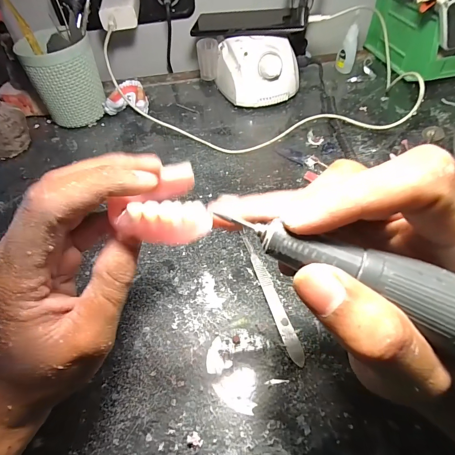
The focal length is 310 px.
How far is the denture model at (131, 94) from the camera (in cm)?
47.5
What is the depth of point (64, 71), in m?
0.397
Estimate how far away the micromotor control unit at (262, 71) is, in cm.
44.2
